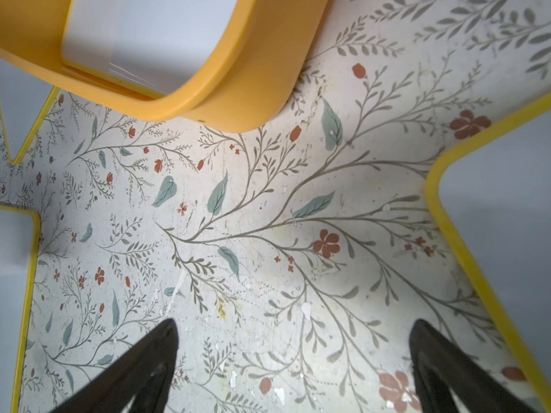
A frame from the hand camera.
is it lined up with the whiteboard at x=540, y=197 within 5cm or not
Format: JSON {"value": false}
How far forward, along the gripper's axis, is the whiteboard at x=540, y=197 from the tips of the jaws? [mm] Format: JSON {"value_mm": 29}
